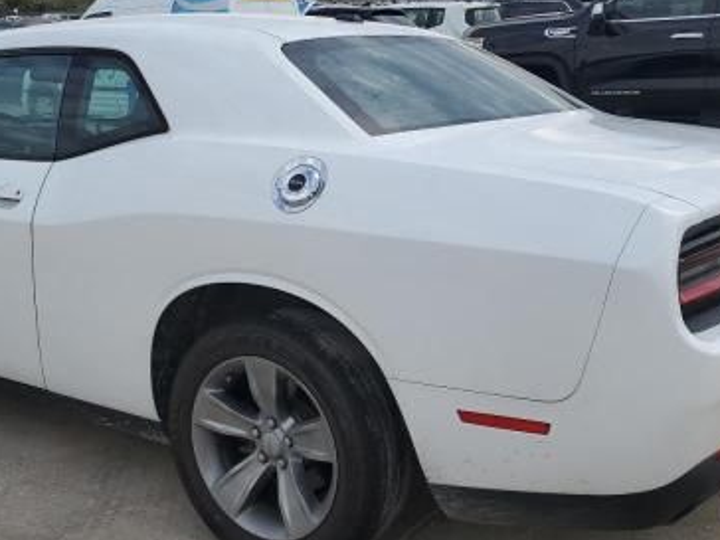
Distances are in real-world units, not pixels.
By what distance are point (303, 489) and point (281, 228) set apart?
750 millimetres

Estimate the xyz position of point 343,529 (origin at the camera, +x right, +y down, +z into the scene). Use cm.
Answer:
(-4, 69, 279)

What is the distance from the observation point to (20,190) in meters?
3.37

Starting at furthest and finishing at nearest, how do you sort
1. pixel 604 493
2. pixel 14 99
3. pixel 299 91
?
pixel 14 99, pixel 299 91, pixel 604 493

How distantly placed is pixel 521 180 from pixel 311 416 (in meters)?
0.87

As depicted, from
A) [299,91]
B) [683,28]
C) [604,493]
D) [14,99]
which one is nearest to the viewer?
[604,493]

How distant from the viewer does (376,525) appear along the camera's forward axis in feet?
9.15

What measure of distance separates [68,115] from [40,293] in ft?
1.89

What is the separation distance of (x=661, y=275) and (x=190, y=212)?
49.9 inches

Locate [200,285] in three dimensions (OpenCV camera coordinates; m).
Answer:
(-0.44, 0.04, 2.95)

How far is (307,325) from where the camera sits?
276 cm

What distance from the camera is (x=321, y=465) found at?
2975 millimetres

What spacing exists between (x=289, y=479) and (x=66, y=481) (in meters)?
1.10

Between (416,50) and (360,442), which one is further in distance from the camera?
(416,50)

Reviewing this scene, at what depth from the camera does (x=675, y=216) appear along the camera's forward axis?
236 cm

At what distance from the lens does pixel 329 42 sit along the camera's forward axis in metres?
3.37

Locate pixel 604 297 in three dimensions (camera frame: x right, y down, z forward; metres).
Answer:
(0.52, 0.06, 2.32)

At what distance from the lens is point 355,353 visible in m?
2.71

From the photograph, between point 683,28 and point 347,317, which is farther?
point 683,28

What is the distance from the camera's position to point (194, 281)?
295 cm

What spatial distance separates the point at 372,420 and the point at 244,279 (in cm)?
51

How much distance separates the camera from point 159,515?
3388mm

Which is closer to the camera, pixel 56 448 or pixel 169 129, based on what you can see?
pixel 169 129
